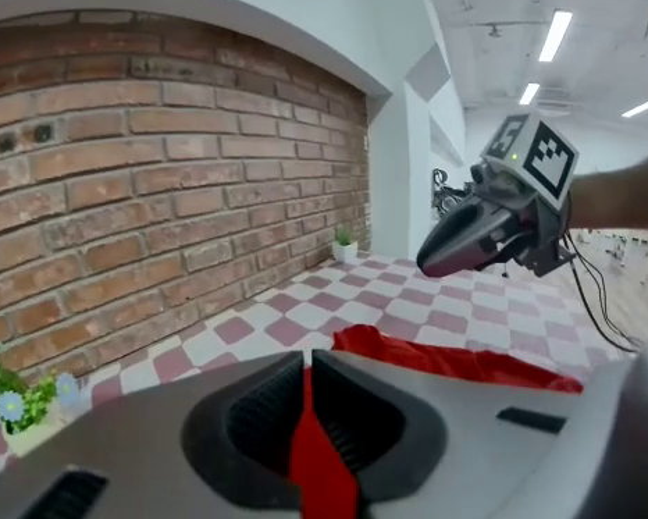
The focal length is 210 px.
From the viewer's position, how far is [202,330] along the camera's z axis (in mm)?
406

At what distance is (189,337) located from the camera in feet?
1.253

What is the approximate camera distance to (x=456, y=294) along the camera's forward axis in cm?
50.0

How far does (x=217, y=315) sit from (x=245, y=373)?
0.449 metres

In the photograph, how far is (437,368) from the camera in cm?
28.8

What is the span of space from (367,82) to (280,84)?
37.8 cm

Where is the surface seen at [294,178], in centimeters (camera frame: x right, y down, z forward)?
(-8.6, -23.9, 58.9)

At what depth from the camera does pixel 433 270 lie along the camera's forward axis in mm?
206

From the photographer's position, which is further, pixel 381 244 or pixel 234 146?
pixel 381 244

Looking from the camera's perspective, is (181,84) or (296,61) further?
(296,61)

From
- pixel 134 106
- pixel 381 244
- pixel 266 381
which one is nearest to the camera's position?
pixel 266 381

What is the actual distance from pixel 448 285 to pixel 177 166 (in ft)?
2.348

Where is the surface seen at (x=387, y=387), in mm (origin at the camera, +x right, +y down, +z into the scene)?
(24, 47, 70)

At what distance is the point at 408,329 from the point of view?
1.311 feet

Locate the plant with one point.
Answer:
[18,402]

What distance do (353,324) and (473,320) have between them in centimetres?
26.0

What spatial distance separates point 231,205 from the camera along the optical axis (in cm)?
45.0

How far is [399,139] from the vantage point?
812 mm
